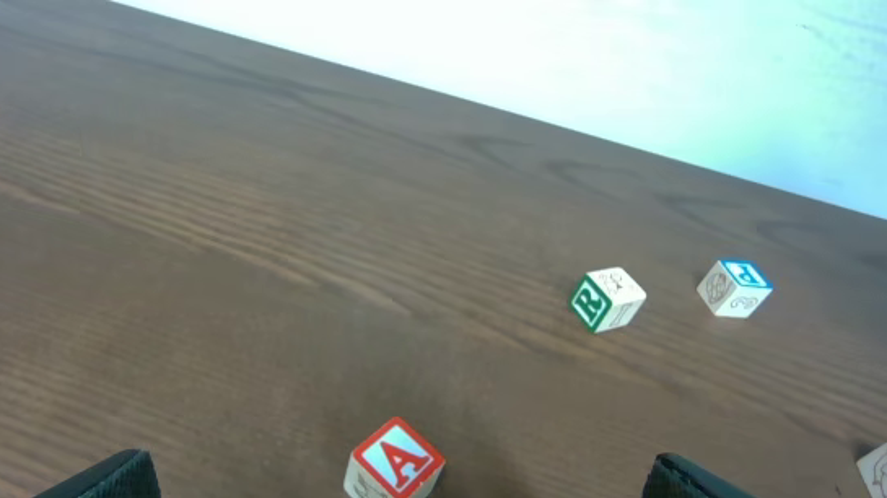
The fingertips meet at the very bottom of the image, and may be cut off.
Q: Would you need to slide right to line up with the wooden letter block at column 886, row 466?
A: yes
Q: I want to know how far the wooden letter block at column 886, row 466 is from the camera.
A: 28.5 cm
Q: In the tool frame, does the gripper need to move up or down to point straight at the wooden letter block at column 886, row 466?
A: down
